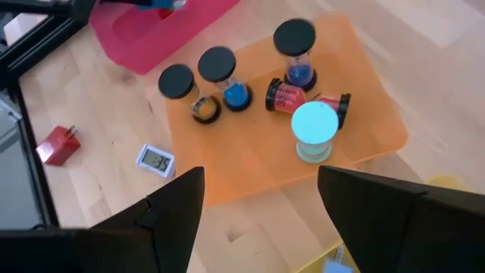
**Question:** Is the orange tray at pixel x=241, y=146 positioned to the left or right of the gripper in this frame?
**Answer:** left

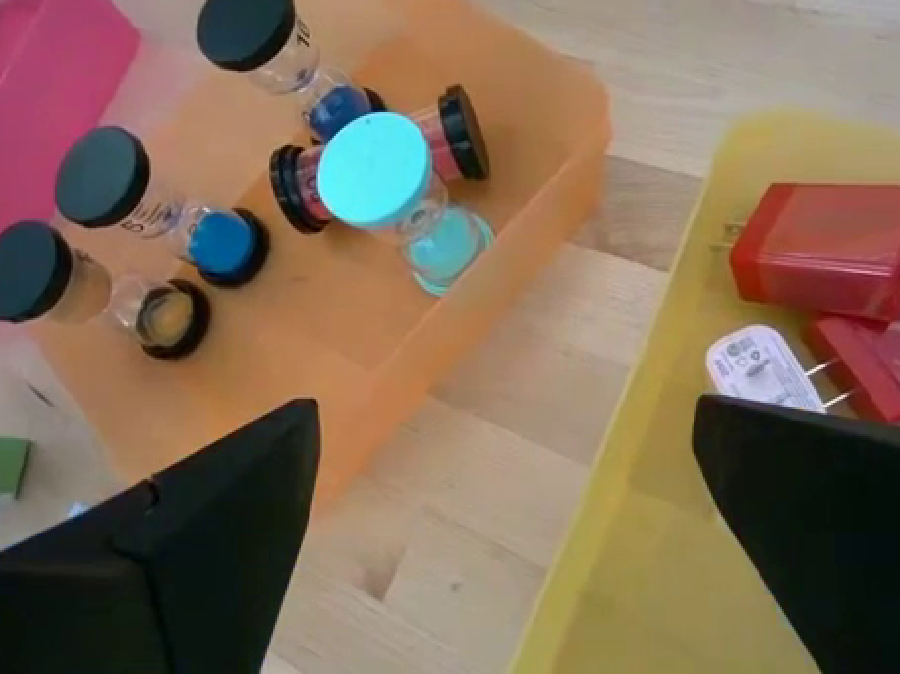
**Question:** Is the red plug block at pixel x=836, y=242 positioned to the left or right of the gripper in this frame?
**Answer:** right

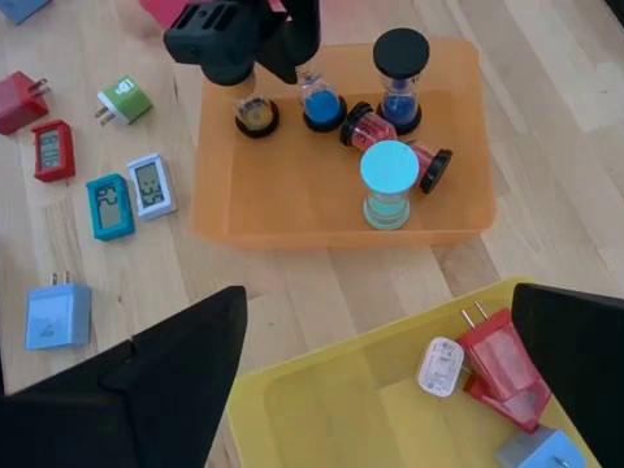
**Question:** Is the blue plug block at pixel x=56, y=303 positioned to the left or right of the gripper in this frame?
**Answer:** left

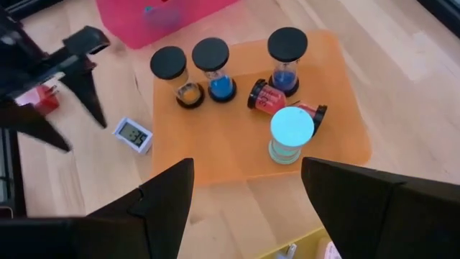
**Question:** Is the orange tray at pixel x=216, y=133 positioned to the left or right of the gripper in this frame?
**Answer:** left

